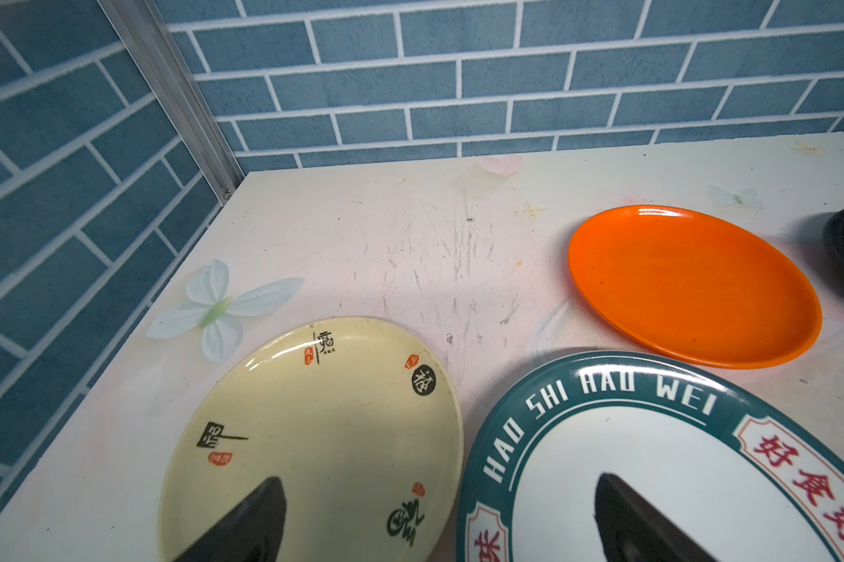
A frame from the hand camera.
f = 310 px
### In an unaltered print of this photo, which half, left or right, should you tell a friend to check for the part of the orange plate at <680, 277>?
Right

### Which vertical edge of the picture, right or left, is furthest from the orange plate at <680, 277>?
Left

